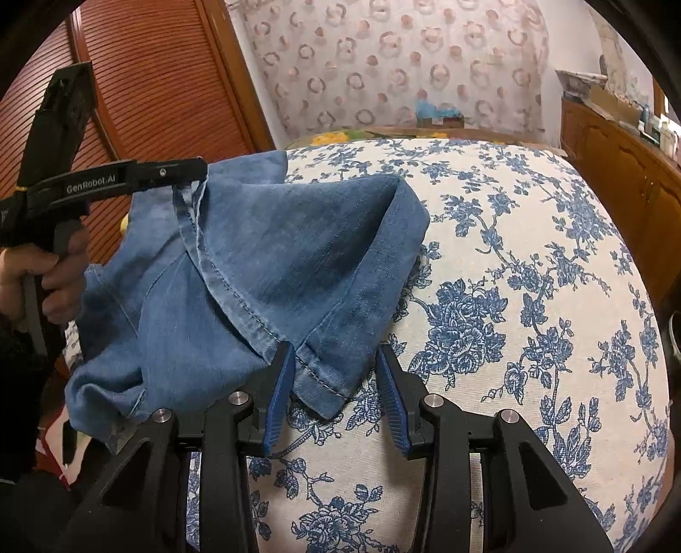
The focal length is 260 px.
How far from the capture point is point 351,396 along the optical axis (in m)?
0.119

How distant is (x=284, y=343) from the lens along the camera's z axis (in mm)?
112

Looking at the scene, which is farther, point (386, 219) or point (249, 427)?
point (386, 219)

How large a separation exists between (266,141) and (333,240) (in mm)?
2457

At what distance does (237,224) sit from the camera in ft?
0.527

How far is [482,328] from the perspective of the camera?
0.124m

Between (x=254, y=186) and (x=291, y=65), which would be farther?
(x=291, y=65)

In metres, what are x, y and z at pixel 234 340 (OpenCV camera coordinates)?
(-0.054, 0.032, 0.135)

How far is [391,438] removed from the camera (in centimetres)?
10.0

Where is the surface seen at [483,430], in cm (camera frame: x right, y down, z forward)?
(4.8, 4.7, 6.4)

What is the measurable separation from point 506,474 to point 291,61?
2.385m

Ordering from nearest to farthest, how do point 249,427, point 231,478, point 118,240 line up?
point 231,478, point 249,427, point 118,240

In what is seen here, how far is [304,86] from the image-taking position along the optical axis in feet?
5.581

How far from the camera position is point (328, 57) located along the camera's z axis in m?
1.450

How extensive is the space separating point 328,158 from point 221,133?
3.425 ft

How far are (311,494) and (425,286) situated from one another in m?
0.131

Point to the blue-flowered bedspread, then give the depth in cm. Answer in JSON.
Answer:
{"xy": [532, 298], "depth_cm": 12.6}

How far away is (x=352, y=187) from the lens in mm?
131
